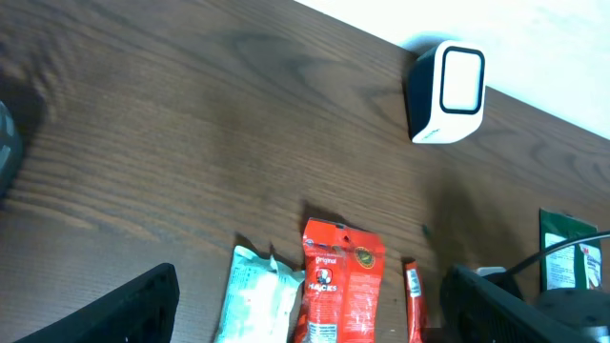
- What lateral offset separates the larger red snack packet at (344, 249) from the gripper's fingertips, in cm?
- For the larger red snack packet at (344, 249): 4.3 centimetres right.
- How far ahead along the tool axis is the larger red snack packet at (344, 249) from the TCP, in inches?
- 8.2 inches or so.
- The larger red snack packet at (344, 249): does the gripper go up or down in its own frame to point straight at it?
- In the gripper's frame, the vertical direction toward the larger red snack packet at (344, 249) is down.
